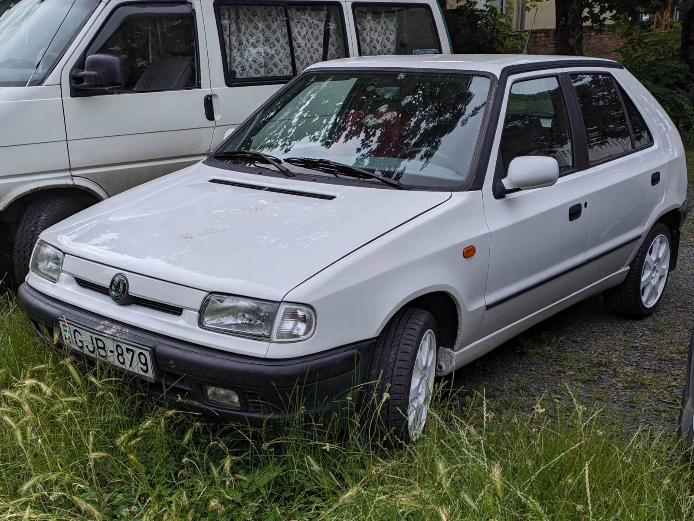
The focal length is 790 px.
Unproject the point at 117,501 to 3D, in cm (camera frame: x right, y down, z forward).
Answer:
(-82, 86, 281)

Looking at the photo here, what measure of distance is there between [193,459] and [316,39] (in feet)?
14.2

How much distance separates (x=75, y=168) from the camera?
201 inches

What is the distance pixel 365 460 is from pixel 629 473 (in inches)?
36.8

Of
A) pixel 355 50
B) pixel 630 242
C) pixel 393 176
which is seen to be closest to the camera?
pixel 393 176

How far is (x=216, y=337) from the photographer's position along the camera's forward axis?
2.90m

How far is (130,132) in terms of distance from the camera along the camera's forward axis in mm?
5344

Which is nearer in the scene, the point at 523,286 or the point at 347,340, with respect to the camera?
the point at 347,340

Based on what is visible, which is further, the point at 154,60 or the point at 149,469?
the point at 154,60

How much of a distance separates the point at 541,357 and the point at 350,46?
335 centimetres

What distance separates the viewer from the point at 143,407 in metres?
3.34

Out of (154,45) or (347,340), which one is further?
(154,45)

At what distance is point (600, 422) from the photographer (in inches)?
134

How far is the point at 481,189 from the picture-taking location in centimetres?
365

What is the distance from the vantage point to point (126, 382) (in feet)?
10.5

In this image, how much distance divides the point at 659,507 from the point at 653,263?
9.73ft

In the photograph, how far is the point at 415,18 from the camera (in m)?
7.25

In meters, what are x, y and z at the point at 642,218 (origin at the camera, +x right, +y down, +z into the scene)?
(1.85, -0.26, 4.95)

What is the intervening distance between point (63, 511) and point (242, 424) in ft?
2.23

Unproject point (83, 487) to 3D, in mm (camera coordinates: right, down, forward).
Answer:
(-942, 810, 2816)

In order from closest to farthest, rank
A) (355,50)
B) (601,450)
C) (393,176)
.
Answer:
1. (601,450)
2. (393,176)
3. (355,50)

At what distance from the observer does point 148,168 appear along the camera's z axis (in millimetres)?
5508

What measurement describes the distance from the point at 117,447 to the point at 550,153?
2.63 metres
